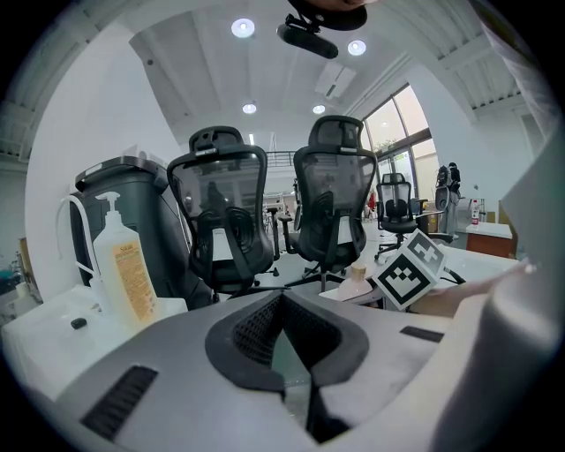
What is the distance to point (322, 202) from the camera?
0.723 meters

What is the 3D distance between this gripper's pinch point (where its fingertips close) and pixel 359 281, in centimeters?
19.2

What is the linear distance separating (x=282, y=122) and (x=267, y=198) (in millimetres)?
3321

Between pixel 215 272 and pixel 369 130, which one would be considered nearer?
pixel 215 272

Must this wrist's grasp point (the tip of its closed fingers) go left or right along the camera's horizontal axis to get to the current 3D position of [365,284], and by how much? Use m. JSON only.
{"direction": "right", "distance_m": 0.156}

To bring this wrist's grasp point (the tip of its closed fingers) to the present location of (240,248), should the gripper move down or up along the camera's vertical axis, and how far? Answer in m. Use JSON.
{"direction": "down", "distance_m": 0.066}

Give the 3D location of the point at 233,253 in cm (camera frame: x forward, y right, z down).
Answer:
(61.2, -22.7, 13.3)

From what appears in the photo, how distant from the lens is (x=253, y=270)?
654mm

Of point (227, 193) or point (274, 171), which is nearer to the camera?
point (227, 193)

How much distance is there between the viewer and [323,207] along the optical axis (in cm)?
73.4

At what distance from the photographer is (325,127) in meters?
0.552

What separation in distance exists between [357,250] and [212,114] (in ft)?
21.220

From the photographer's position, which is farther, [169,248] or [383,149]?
[383,149]

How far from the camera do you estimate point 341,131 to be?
54.3 centimetres

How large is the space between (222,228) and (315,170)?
53.3cm

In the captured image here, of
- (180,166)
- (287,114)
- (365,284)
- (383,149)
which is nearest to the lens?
(365,284)

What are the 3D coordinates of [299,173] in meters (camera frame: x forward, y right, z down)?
(0.627, 0.091, -0.258)

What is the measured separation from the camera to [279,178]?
5505mm

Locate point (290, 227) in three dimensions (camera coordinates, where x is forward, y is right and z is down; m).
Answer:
(1.042, 0.070, 0.010)

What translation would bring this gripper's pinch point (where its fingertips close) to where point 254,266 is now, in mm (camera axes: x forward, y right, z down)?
(549, -142, 151)

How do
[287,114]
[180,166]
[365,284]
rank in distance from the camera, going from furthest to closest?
[287,114] → [180,166] → [365,284]

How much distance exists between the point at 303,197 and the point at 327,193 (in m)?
0.137

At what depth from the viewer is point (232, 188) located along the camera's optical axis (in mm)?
615

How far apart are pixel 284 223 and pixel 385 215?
1.609 m

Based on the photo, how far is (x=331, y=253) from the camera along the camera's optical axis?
714mm

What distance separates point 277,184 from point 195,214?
5207 millimetres

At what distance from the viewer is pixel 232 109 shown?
4.061 m
